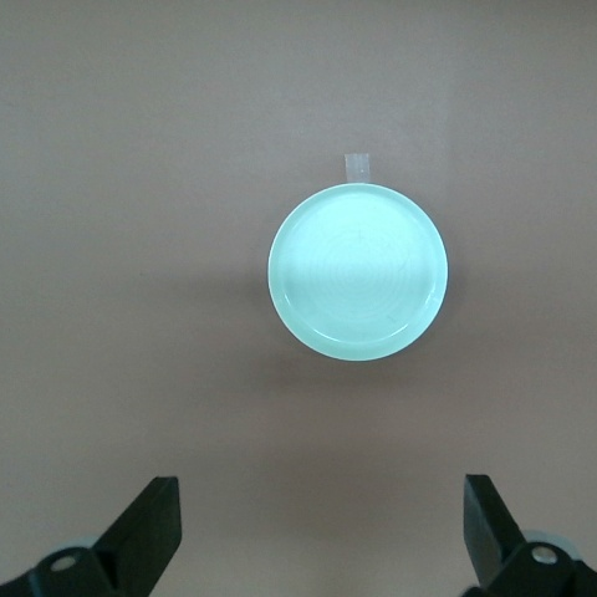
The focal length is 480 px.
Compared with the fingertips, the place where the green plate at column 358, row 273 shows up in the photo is higher.
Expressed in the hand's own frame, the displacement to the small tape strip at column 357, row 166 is 1.5 cm to the right, 17.2 cm up and 33.8 cm forward.
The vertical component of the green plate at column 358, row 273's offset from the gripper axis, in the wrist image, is 6.4 cm up.
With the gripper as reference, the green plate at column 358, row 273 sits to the right.
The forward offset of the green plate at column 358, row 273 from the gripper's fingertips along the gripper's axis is 35.3 cm.
